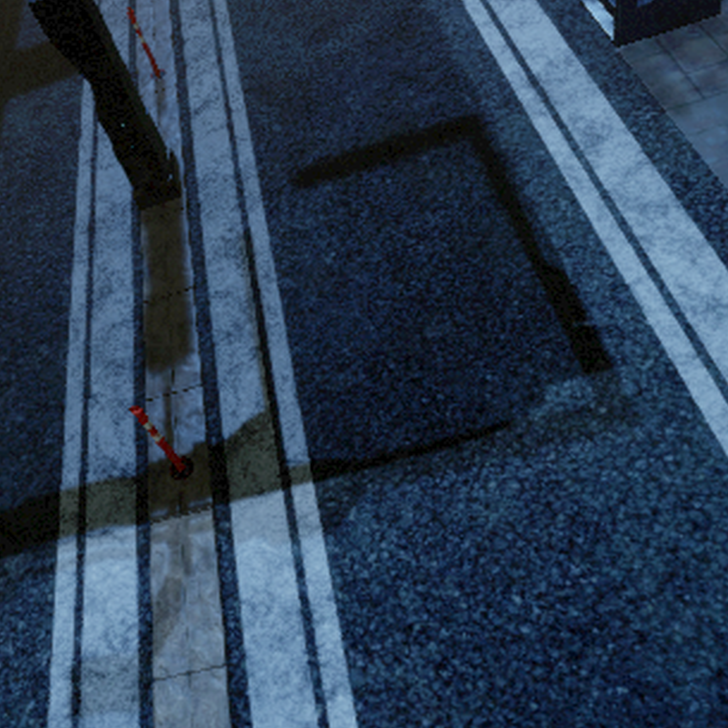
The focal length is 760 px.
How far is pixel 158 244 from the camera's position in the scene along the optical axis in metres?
8.01

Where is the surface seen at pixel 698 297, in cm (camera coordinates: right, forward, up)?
(251, 642, 51)

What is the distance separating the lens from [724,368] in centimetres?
602

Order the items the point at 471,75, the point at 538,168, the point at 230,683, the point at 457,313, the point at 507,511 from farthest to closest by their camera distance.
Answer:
the point at 471,75
the point at 538,168
the point at 457,313
the point at 507,511
the point at 230,683

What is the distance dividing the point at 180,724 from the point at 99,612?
1.13 metres

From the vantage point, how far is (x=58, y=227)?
8580 mm

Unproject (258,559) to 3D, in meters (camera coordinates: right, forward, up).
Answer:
(-0.83, 5.72, -1.49)

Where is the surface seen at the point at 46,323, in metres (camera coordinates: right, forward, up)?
(-3.39, 7.67, 0.43)

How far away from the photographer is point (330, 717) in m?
4.99

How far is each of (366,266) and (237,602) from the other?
3.32 m

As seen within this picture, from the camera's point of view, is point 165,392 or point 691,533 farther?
point 165,392

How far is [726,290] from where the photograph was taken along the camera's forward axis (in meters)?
6.41

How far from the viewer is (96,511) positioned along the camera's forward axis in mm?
6202

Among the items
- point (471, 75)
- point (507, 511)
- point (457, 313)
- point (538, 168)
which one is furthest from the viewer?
point (471, 75)

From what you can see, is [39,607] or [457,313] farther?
[457,313]

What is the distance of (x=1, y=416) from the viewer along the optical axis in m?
7.03

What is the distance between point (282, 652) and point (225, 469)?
1.62 m

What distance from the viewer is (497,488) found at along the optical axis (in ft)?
18.9

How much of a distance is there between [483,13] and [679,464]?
19.8ft

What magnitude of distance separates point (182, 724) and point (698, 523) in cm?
368

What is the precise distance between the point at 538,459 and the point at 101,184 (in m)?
6.11

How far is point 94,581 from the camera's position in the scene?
5827mm
